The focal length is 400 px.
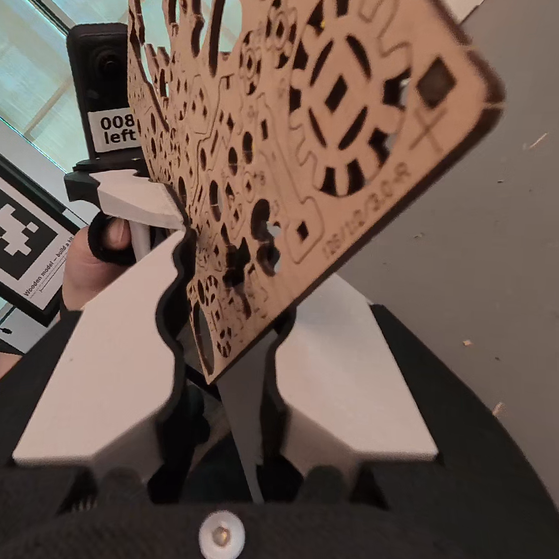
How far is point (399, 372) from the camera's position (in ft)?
0.269

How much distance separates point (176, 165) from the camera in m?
0.152

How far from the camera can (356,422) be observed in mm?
72

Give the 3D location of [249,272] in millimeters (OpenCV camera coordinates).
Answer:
(-9, -2, 106)

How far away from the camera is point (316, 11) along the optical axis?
0.063 metres

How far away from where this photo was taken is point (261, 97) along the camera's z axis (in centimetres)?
8.2

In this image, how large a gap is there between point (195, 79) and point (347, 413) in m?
0.102

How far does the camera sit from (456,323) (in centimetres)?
17.2

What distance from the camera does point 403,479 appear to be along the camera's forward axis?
65 millimetres

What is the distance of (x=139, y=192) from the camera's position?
17.3 cm

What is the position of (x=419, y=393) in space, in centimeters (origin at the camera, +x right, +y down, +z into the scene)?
(2.5, 2.1, 7.8)

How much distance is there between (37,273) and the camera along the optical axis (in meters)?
0.737

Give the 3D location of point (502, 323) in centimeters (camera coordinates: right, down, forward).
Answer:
(7.9, 1.5, 15.8)
